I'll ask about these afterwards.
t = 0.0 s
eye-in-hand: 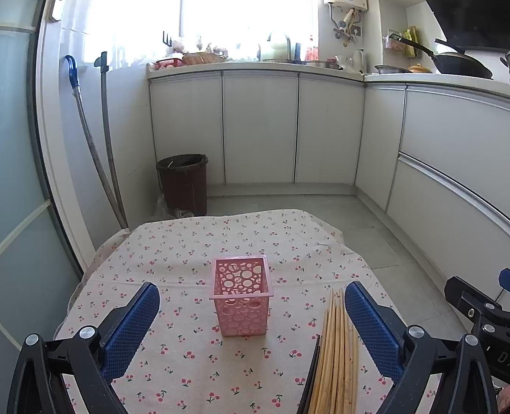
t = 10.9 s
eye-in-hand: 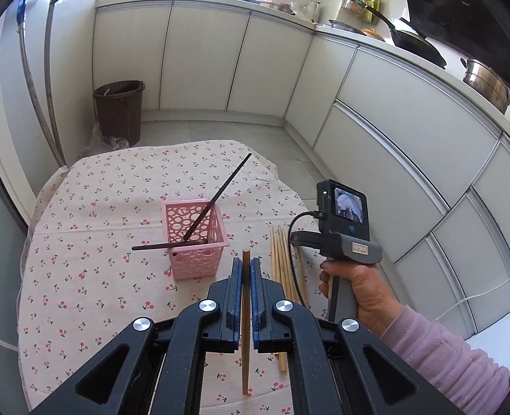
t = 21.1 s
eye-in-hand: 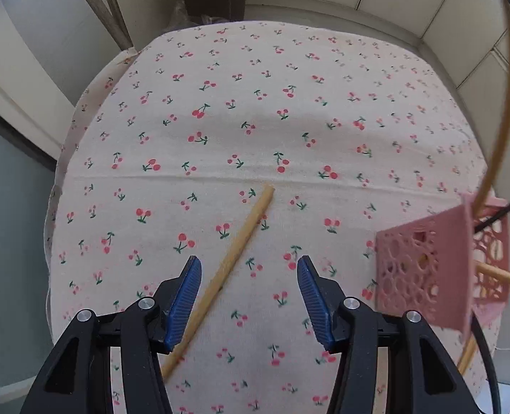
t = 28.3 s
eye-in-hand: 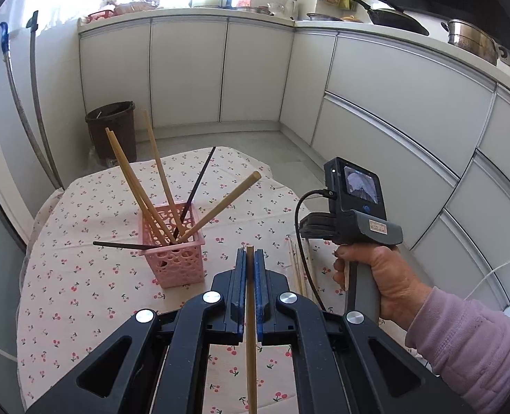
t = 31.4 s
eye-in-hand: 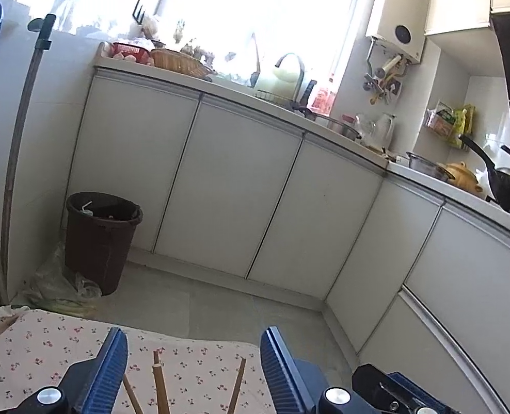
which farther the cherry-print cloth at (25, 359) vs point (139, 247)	Point (139, 247)
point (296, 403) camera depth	0.078 metres
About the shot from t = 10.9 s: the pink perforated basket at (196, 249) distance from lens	0.230 metres
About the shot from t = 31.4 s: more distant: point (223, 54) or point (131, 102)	Point (223, 54)
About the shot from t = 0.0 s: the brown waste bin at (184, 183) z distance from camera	0.998 metres
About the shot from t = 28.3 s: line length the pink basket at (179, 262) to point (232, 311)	0.186 metres
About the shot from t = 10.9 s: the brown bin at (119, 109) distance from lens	0.691 metres
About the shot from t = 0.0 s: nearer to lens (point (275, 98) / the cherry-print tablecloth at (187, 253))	The cherry-print tablecloth at (187, 253)
